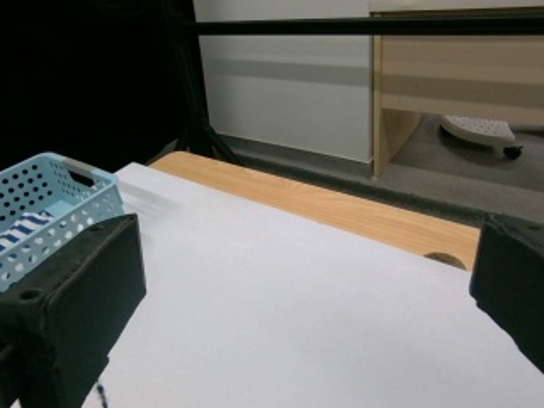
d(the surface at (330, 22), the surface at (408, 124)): 94.9 centimetres.
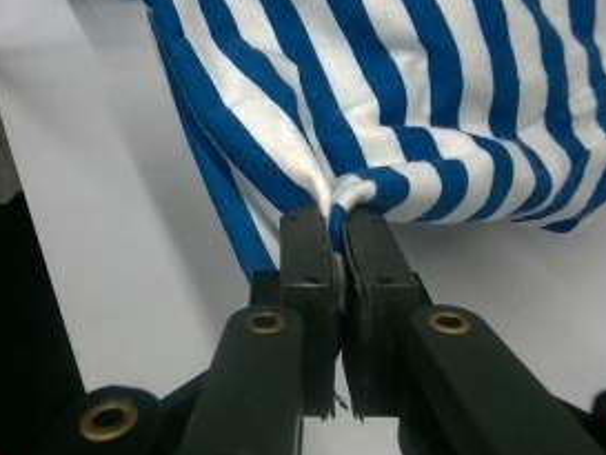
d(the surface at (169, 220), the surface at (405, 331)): 18.2 centimetres.
